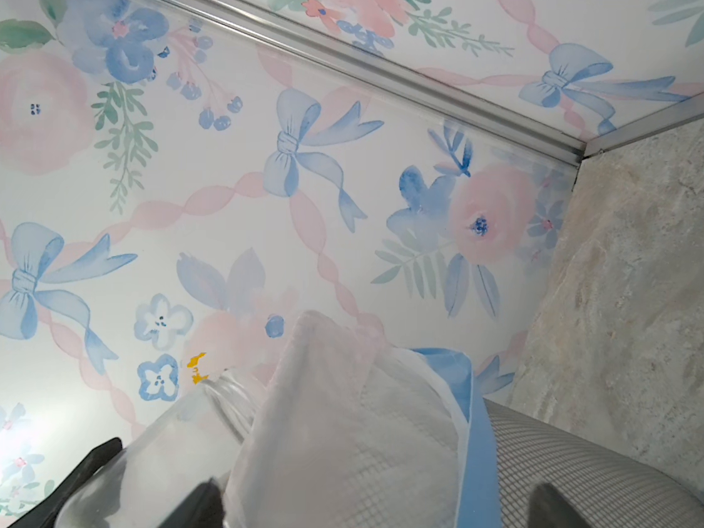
The spot at pixel (360,182) vs the spot at pixel (473,475): is the first one nearer the camera? Answer: No.
I'd like the distance from the camera to the spot at pixel (304,65). Tell me briefly. Answer: Close to 60.7 cm.
Which one is deeper in the image, the spot at pixel (602,393) or the spot at pixel (187,368)? Tell me briefly. Answer: The spot at pixel (187,368) is more distant.
